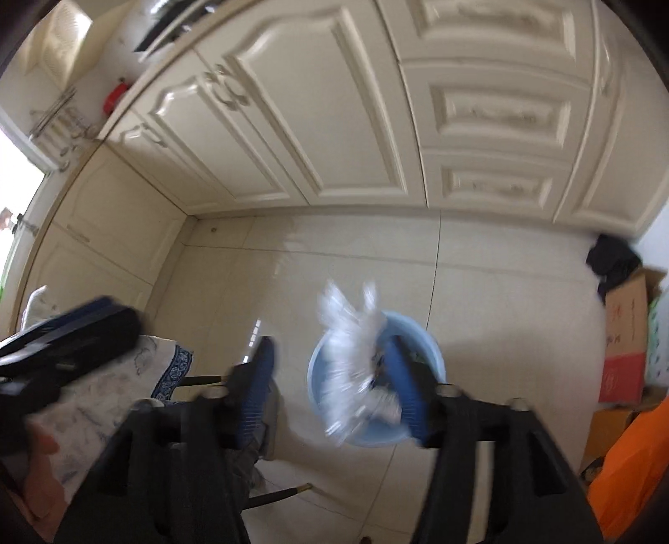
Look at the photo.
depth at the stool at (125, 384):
27.8 cm
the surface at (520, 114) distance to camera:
34.1 cm
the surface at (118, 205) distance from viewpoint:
88.3 cm
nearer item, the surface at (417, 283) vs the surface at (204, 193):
the surface at (417, 283)
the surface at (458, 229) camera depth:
74.7 cm
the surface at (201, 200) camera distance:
109.8 cm
